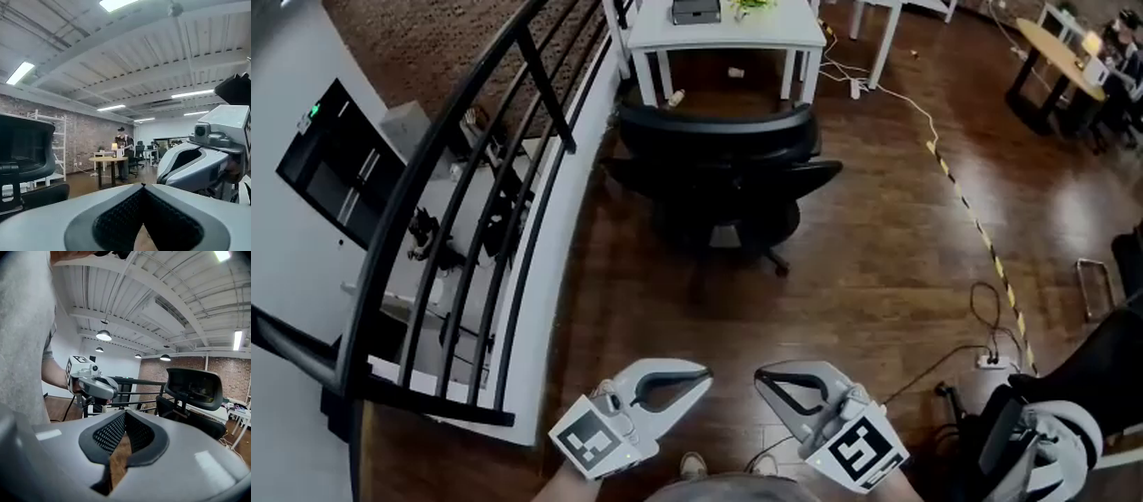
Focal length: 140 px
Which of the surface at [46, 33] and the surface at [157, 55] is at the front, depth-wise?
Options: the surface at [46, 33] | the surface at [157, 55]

the surface at [46, 33]

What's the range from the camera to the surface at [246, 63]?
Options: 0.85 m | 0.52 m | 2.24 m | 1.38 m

2.24 m

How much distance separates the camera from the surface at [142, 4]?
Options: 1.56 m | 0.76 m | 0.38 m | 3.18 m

1.56 m

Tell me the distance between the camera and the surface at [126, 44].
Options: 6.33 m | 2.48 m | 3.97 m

2.48 m

